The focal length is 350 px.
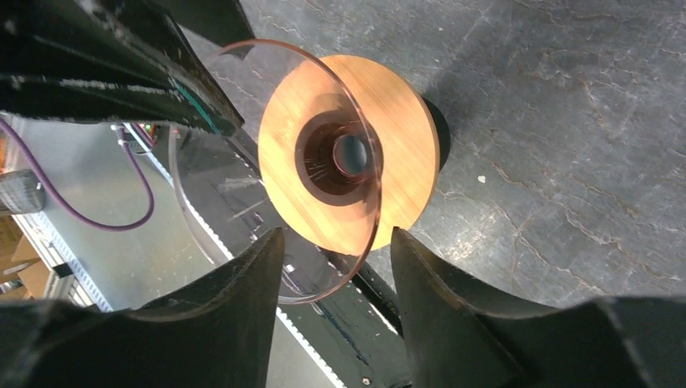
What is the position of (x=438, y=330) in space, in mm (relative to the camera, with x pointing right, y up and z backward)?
(21, -30, -76)

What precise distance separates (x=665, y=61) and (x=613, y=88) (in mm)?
31

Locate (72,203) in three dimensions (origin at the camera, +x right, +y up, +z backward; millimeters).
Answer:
(-507, -16, -650)

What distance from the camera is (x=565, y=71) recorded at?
0.878ft

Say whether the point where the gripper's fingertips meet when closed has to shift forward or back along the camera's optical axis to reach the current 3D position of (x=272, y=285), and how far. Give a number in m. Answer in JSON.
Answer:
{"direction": "back", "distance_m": 0.033}

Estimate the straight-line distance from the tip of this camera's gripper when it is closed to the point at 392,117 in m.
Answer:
0.08

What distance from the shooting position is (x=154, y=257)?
0.56 metres

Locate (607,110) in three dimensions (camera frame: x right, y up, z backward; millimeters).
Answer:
(201, 64, -261)

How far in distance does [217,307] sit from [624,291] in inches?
13.17

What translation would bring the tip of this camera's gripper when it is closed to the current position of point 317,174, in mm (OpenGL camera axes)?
(-14, 31, -77)

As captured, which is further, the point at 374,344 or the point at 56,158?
the point at 56,158

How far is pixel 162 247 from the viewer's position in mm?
548

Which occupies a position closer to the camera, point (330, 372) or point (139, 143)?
point (330, 372)

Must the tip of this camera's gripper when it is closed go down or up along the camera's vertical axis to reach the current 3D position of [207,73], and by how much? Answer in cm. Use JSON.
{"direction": "up", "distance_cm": 6.2}

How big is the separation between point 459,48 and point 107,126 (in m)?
0.54

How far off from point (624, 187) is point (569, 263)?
0.07 meters

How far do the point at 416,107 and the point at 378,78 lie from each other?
1.03 inches

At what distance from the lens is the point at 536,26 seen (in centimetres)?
27.0

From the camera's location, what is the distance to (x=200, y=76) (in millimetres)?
123

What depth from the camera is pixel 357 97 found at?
0.20m

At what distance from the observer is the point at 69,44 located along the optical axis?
104 mm

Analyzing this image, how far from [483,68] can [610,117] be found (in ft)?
0.33

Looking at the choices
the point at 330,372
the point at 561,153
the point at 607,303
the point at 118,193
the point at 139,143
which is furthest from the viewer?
the point at 118,193

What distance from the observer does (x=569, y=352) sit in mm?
38

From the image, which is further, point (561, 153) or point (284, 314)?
point (284, 314)

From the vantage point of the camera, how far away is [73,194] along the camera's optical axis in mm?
641

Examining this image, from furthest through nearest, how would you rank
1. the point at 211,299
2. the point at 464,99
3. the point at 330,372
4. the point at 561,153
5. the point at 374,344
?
the point at 330,372 → the point at 374,344 → the point at 464,99 → the point at 561,153 → the point at 211,299
